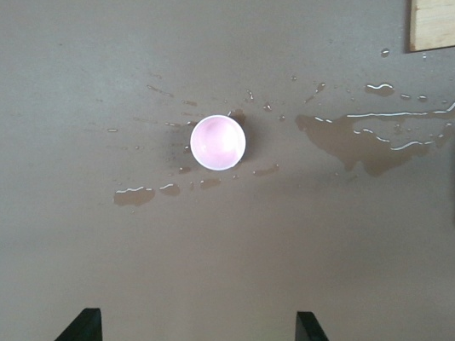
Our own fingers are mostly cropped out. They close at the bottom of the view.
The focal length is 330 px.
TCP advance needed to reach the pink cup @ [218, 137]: 35 cm
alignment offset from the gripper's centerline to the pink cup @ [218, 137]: right 1 cm; up 13 cm
